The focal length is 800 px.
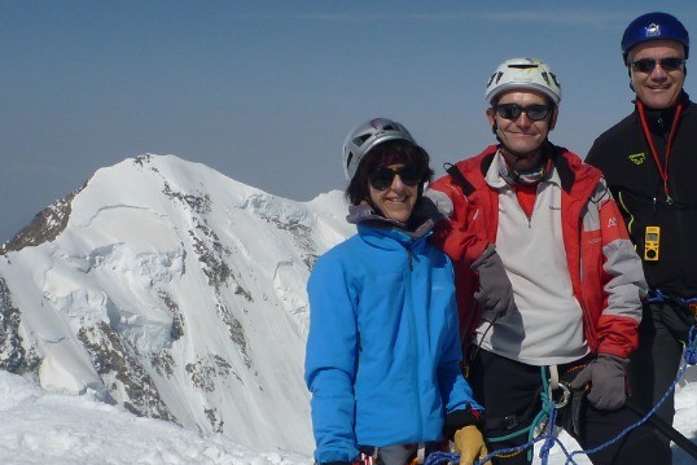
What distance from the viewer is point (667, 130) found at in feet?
17.6

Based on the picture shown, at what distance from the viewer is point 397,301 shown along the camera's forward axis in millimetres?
4282

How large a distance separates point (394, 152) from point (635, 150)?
6.57 ft

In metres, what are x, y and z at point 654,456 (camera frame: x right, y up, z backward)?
(1.91, -1.39, -4.75)

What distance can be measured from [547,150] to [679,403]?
554cm

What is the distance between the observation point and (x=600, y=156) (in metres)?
5.58

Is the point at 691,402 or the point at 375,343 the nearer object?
the point at 375,343

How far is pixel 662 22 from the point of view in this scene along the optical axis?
519cm

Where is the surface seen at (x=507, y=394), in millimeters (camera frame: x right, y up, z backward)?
(984, -998, -4814)

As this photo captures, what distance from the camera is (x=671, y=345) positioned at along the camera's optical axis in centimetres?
551

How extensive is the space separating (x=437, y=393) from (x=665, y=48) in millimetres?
2775

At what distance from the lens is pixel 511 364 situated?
15.8ft

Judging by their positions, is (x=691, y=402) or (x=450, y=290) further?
(x=691, y=402)

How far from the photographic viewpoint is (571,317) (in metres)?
4.71

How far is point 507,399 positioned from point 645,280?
125 cm

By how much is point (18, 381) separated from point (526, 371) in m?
13.2

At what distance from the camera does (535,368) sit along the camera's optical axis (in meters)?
4.80

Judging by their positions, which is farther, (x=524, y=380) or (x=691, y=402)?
(x=691, y=402)

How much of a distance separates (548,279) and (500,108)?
106cm

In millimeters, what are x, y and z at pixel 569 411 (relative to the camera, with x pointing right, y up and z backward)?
(1411, -1138, -4929)

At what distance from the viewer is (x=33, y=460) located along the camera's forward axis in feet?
33.9
